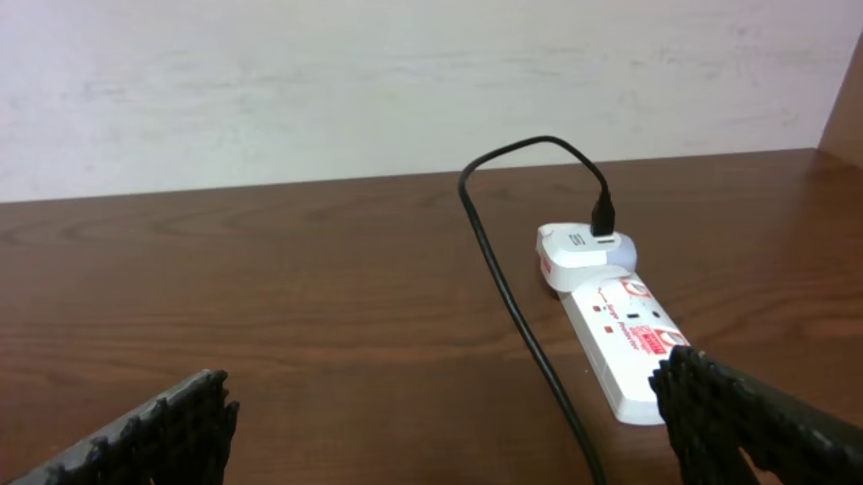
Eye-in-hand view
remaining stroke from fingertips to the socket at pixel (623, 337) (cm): 17
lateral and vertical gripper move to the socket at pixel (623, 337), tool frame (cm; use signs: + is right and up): +13, -11
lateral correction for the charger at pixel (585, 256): right
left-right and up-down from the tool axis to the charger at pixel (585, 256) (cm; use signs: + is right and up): +12, -8
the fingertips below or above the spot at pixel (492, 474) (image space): above
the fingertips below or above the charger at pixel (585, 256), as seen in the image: below
